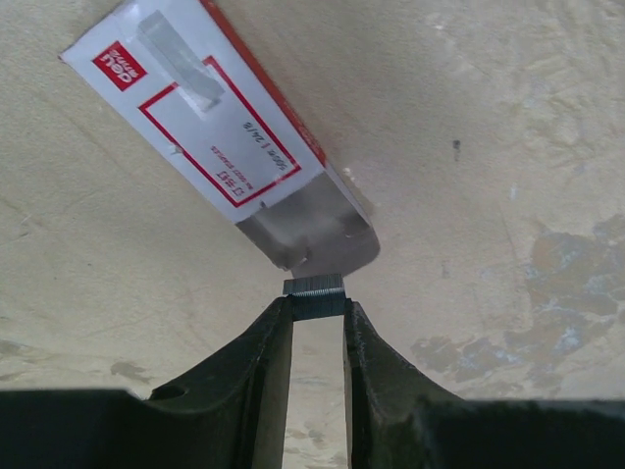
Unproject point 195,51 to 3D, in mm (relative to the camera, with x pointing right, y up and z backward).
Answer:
(-30, 47, -111)

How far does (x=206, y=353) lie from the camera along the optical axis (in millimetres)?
218

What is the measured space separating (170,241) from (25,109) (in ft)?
0.206

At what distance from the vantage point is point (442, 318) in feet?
0.680

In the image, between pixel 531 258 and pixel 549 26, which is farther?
pixel 531 258

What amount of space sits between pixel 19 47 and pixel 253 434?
0.122 m

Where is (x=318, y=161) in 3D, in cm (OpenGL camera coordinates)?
(0.2, 2.3, -13.5)

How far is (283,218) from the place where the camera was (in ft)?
0.495

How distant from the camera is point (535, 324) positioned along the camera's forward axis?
0.214 m

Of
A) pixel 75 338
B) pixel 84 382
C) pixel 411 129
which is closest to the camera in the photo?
pixel 411 129

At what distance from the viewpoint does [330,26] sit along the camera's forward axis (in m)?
0.119

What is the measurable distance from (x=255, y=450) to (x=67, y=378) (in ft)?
0.661

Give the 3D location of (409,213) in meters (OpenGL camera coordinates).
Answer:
(0.038, 0.008, -0.163)

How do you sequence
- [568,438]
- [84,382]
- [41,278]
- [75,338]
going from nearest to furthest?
[568,438], [41,278], [75,338], [84,382]

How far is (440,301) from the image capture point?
0.199m

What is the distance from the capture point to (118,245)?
0.554ft

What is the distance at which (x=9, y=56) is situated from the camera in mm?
122

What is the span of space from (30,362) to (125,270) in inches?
3.47

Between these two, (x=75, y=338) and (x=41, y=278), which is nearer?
(x=41, y=278)

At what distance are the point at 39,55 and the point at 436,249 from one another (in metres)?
0.151

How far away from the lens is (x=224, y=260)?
17.6 cm

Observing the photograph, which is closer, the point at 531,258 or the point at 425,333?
the point at 531,258

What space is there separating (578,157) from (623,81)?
1.12 inches
